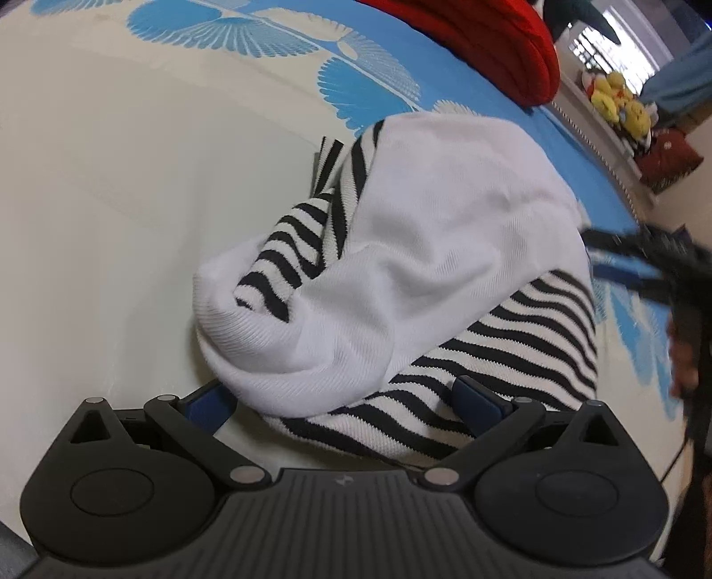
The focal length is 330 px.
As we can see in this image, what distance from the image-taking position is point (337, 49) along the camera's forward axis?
0.38m

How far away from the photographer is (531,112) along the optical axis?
2.394ft

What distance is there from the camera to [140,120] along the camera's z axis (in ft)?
0.67

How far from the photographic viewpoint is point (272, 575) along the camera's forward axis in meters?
0.04

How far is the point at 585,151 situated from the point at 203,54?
1232mm

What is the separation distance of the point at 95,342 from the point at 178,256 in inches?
2.91

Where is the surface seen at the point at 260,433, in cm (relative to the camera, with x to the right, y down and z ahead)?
(-4.8, 7.5, 16.6)

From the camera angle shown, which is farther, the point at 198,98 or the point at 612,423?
the point at 198,98

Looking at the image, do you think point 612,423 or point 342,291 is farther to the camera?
point 342,291

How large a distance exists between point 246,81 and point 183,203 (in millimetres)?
172

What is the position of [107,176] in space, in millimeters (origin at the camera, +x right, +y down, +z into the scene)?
(-171, -85, 178)

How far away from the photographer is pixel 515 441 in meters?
0.07

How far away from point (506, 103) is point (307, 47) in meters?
0.54

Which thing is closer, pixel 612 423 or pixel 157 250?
pixel 612 423

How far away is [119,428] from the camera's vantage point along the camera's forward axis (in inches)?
2.68

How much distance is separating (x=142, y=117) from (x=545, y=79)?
86.8 centimetres

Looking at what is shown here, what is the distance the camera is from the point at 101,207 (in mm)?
170

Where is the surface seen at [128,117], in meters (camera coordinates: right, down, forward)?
(-0.183, -0.149, 0.201)

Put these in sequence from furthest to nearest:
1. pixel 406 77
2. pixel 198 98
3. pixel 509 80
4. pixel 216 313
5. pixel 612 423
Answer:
1. pixel 509 80
2. pixel 406 77
3. pixel 198 98
4. pixel 216 313
5. pixel 612 423

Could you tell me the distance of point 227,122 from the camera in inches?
9.54

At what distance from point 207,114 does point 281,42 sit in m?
0.20

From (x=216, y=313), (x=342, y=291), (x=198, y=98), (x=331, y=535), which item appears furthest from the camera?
(x=198, y=98)

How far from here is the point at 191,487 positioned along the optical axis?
0.170ft
